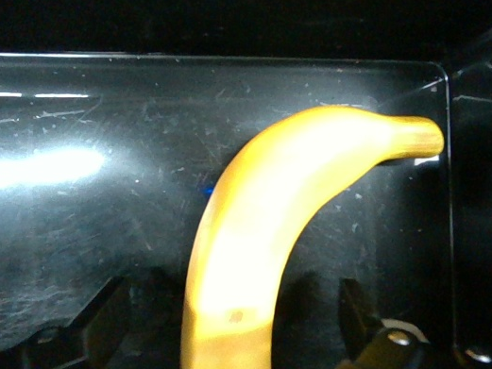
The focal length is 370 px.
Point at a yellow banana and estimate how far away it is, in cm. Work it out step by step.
Pixel: (310, 155)
Edges: (181, 366), (368, 112)
Apparent size = sqrt((368 - 181)^2 + (366 - 112)^2) = 315 px
Actual size: about 12.0 cm
Distance = focal length * actual size / apparent size = 370 * 12.0 / 315 = 14.1 cm
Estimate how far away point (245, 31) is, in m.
0.150
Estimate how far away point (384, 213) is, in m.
0.173
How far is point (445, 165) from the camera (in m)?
0.177
